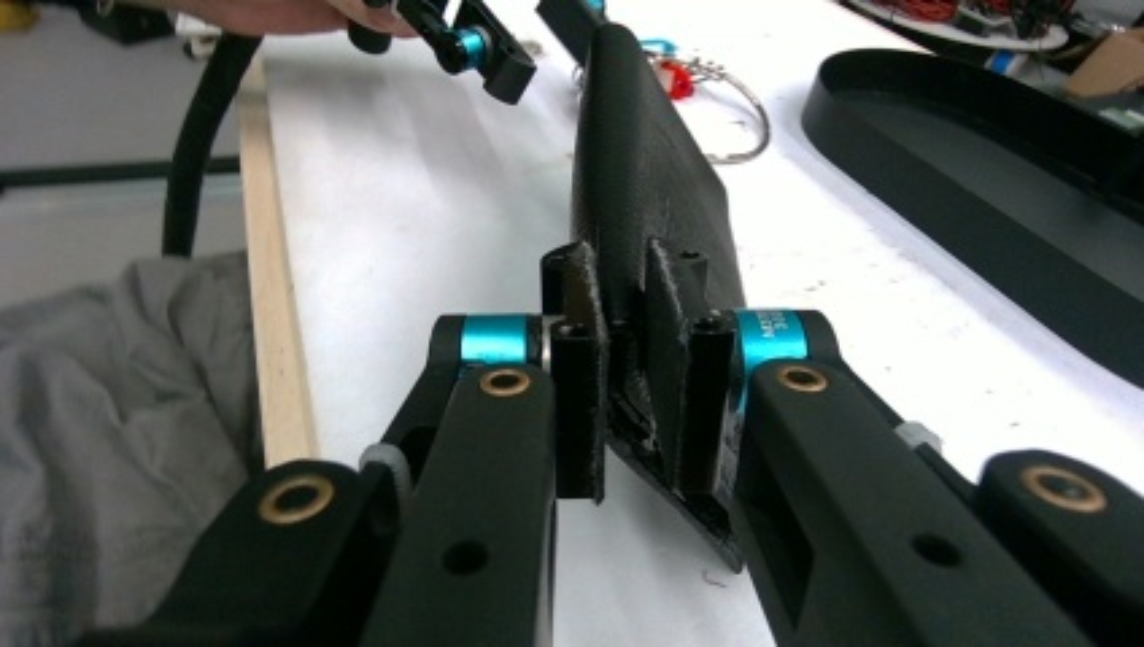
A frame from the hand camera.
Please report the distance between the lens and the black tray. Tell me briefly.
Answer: I'd say 33.0 cm.
